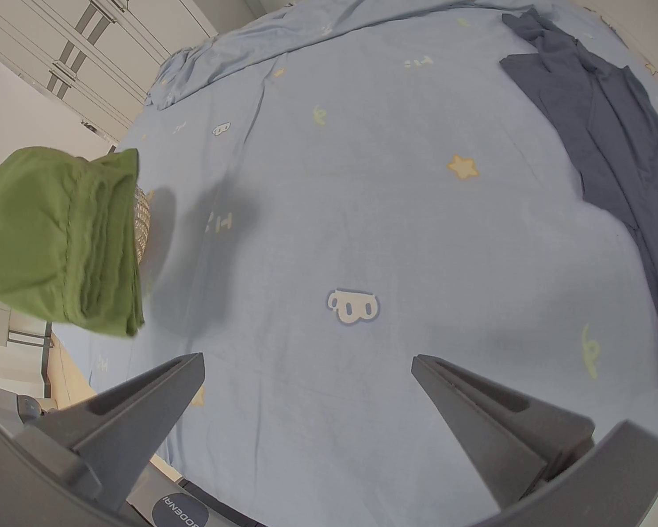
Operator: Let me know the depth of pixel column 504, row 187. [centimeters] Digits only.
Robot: 21.0
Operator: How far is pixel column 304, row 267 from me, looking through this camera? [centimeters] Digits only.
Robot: 25.3
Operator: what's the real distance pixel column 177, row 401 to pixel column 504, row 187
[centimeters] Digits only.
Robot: 31.3
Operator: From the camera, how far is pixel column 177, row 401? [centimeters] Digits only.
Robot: 6.5
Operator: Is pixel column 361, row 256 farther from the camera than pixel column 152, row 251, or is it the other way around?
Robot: pixel column 152, row 251
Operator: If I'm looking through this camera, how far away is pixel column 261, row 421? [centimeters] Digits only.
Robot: 21.4
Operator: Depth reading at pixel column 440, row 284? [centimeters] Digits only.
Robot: 20.7
